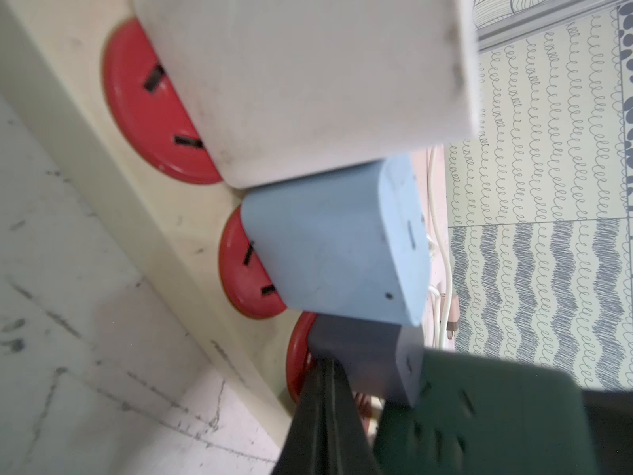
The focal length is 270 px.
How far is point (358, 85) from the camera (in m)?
0.050
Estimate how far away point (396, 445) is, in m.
0.083
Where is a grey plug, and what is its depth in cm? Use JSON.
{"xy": [361, 358], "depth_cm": 8.6}
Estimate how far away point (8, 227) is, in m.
0.060
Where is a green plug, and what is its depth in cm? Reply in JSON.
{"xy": [484, 420], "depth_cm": 7.9}
